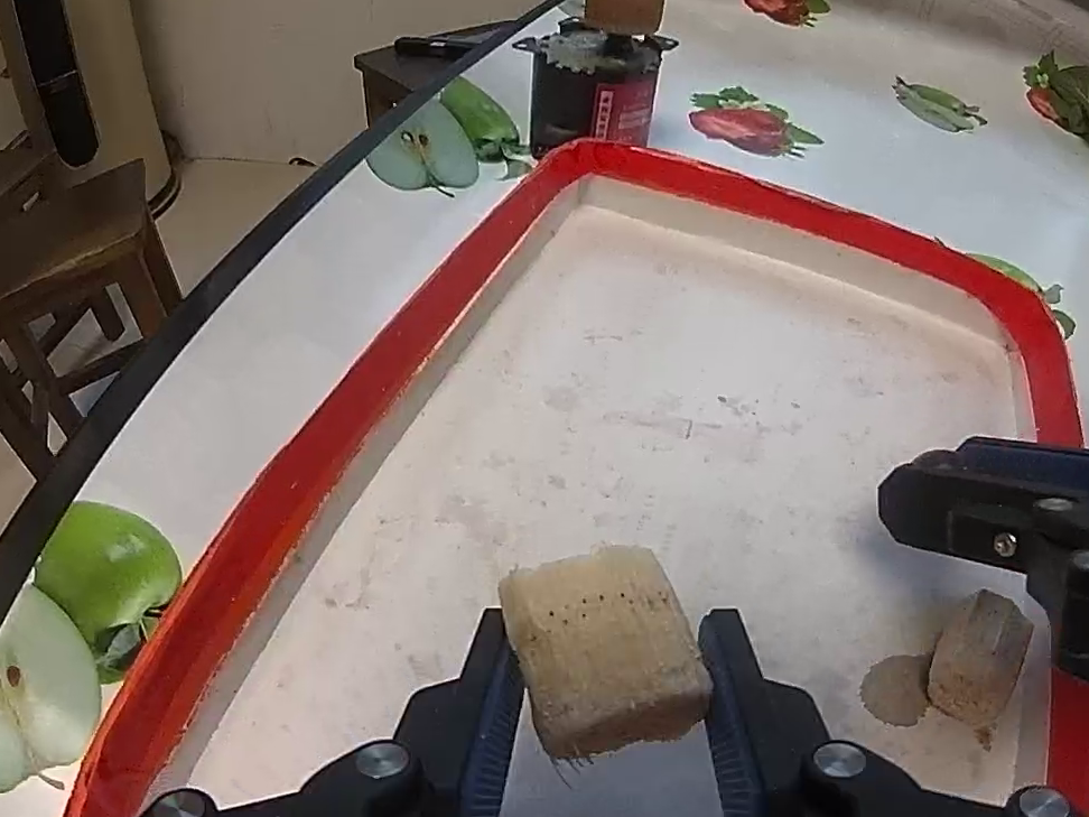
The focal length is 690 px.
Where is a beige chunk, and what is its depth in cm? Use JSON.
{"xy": [602, 640], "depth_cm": 10.7}
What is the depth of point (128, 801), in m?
0.106
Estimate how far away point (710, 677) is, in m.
0.106
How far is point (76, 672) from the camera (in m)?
0.129
